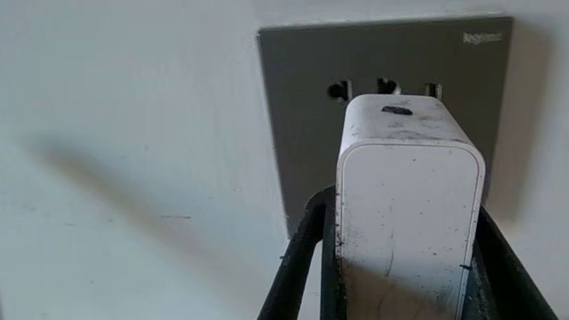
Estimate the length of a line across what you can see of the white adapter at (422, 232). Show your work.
Real span ≈ 2.9 cm
Opposite edges: (336, 227), (474, 236)
Apparent span = √((474 − 336)² + (236 − 227)²) = 138 px
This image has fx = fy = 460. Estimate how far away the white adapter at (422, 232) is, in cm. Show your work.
Depth = focal length × real span / apparent span = 460 × 2.9 / 138 = 9.7 cm
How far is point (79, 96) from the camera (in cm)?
16.9
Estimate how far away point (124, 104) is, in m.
0.172
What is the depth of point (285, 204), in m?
0.194
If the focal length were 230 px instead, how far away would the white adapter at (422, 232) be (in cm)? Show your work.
Depth = focal length × real span / apparent span = 230 × 2.9 / 138 = 4.8 cm
